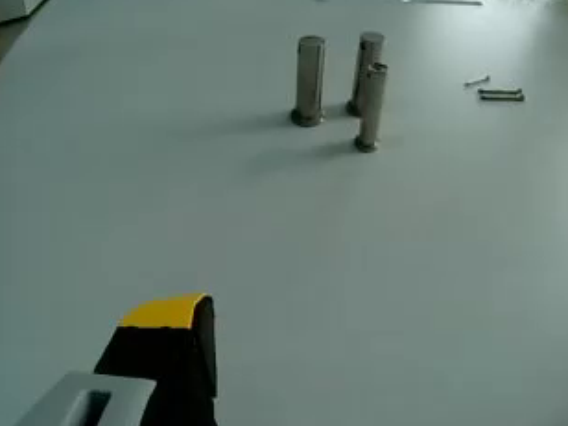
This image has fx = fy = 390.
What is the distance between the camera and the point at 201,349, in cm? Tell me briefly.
Roughly 10.1 cm.
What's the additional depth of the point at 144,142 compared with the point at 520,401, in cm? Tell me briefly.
The gap is 13.0 cm.
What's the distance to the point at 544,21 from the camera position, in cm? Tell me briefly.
Close to 49.8 cm.
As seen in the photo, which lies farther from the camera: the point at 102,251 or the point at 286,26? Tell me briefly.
The point at 286,26, by depth.
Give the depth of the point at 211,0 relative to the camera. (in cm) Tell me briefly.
It's 47.2 cm away.
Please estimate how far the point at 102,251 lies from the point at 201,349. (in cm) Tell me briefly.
About 14.5 cm.
